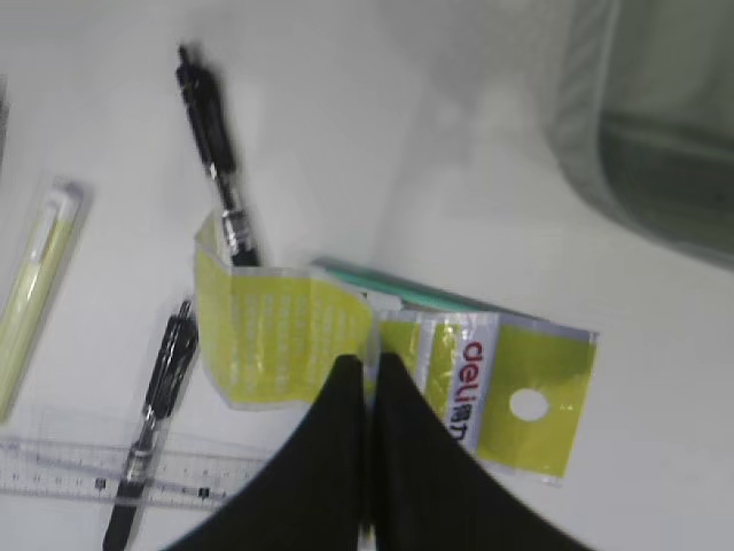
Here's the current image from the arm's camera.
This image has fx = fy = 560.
viewer distance to the point at 555,196: 25.4 cm
the point at 78,434 depth (from camera): 28.9 cm
the point at 406,31 camera depth: 24.9 cm
the point at 453,157 camera range: 25.5 cm
